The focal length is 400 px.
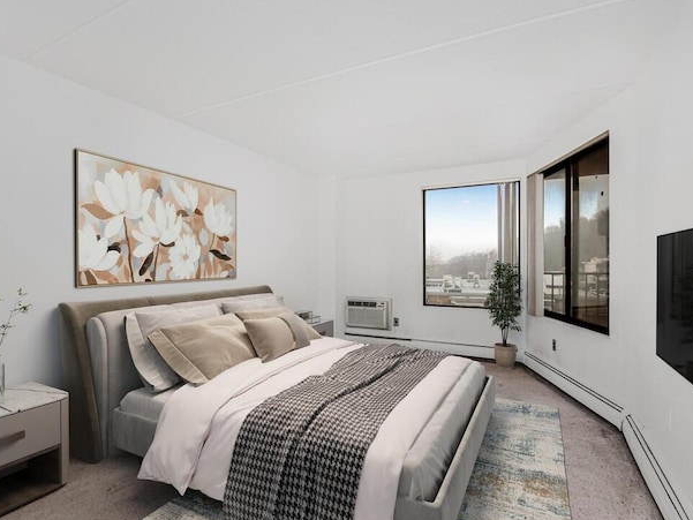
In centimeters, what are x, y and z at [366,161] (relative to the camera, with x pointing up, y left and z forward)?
(121, -24, 493)

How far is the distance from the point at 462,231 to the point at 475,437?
346cm

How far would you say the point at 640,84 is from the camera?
8.98ft

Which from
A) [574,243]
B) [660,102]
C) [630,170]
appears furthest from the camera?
[574,243]

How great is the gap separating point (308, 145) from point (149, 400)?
2899mm

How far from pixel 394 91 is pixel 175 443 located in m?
2.64

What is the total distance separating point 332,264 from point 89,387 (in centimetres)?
360

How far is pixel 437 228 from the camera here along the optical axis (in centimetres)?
541

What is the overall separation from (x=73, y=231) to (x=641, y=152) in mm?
3923

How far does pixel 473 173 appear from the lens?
5128 millimetres

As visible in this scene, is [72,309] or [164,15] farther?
[72,309]

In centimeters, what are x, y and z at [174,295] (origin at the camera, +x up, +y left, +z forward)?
(-30, 143, 327)

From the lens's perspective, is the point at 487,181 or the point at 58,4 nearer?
the point at 58,4

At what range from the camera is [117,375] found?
254 centimetres

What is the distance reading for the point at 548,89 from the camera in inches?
115

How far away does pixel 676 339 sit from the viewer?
2.02 meters

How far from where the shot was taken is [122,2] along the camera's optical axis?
6.17ft

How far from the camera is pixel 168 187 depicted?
334cm

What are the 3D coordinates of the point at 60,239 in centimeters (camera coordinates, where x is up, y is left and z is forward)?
(14, 190, 261)

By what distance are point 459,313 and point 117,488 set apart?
4.14m

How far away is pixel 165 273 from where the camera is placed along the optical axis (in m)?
3.31

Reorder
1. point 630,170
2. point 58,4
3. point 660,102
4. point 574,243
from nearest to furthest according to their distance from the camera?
point 58,4, point 660,102, point 630,170, point 574,243

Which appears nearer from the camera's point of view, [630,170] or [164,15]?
[164,15]
